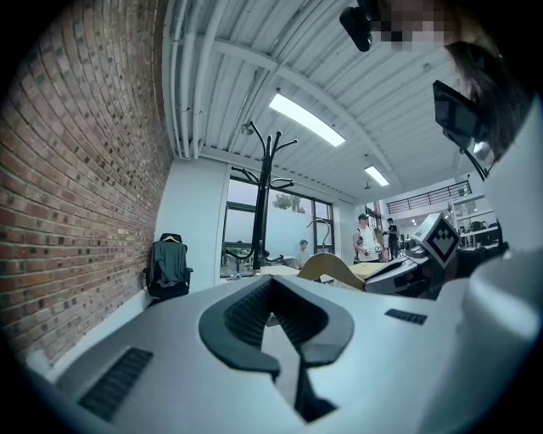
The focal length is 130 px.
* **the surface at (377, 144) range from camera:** 1.90m.
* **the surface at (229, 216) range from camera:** 2.68m.
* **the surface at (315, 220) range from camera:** 3.75m.
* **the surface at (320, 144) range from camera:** 2.20m.
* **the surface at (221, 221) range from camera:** 2.30m.
